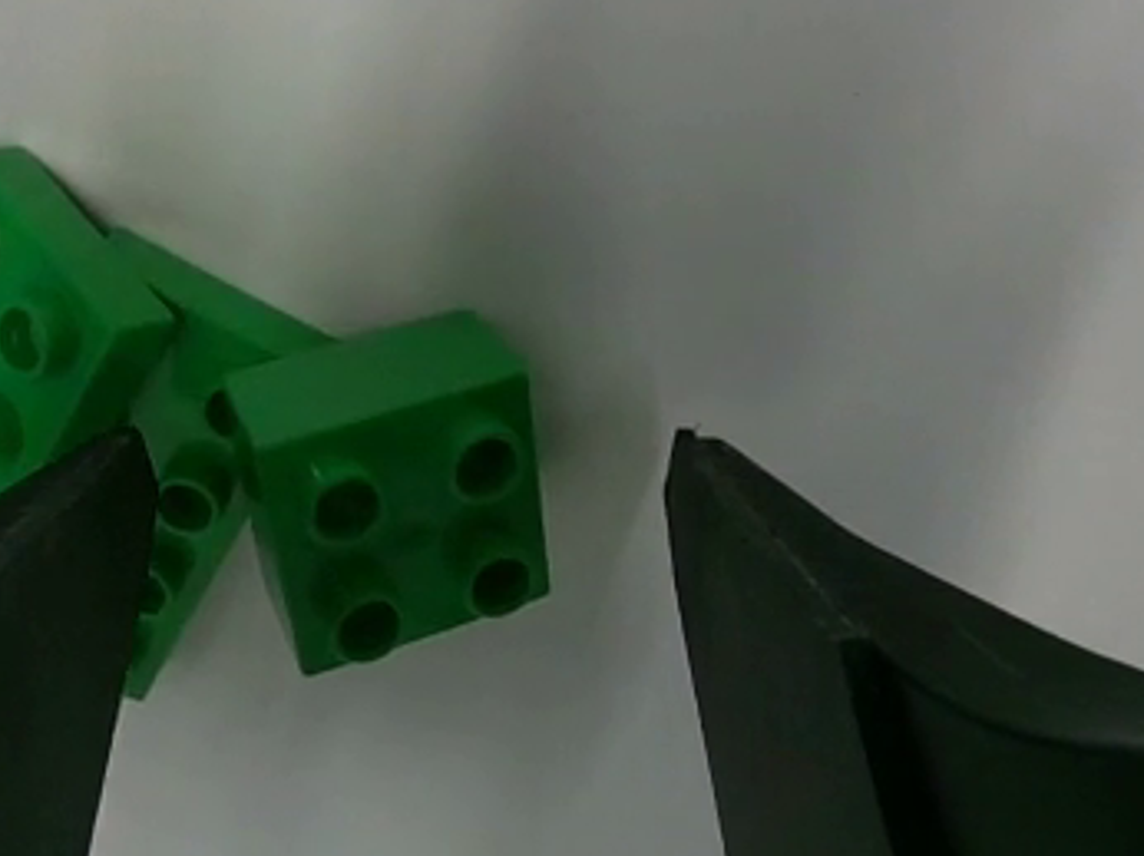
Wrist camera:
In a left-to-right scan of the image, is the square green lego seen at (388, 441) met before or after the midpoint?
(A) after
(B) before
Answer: (B) before
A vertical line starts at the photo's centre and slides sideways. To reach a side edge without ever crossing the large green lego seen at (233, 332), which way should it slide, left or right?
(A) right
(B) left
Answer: (A) right
